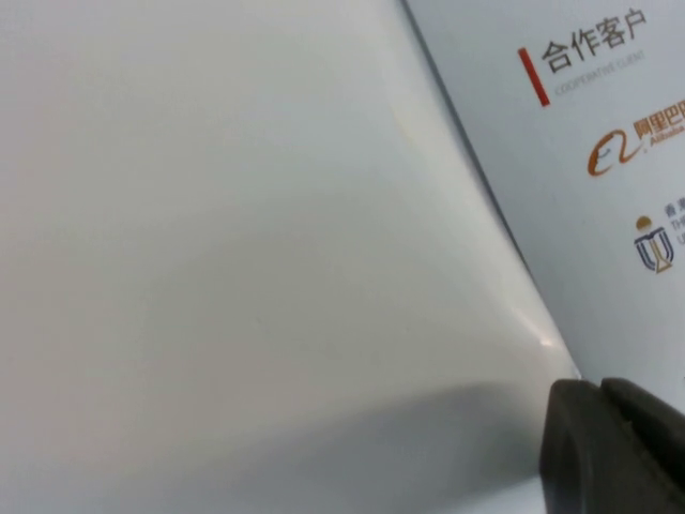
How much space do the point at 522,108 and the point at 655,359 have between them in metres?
0.063

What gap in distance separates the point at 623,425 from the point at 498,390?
0.147 ft

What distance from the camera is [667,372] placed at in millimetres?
144

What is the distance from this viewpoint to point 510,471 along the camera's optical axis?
0.443ft

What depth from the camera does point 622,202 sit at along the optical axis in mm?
148

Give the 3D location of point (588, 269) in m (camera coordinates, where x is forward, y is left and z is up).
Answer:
(0.145, -0.056, -0.001)

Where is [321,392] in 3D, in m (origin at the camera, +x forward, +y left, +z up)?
(0.131, 0.003, -0.026)

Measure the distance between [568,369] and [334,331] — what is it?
5.2cm

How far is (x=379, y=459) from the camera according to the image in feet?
0.433

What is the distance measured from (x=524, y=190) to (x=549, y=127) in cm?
1.6

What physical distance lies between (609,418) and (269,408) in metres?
0.064

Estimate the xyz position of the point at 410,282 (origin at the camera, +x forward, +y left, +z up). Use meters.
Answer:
(0.137, -0.015, -0.003)

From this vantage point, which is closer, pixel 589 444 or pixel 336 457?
pixel 589 444

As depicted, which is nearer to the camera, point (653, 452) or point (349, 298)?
point (653, 452)

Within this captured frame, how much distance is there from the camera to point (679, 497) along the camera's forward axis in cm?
7.4

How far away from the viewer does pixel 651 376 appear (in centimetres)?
14.3

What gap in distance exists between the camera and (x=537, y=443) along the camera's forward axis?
0.451ft

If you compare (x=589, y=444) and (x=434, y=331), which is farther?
(x=434, y=331)

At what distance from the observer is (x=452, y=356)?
136 millimetres

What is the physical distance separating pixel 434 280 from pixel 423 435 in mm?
32

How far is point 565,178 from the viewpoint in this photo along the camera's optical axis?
14.7cm
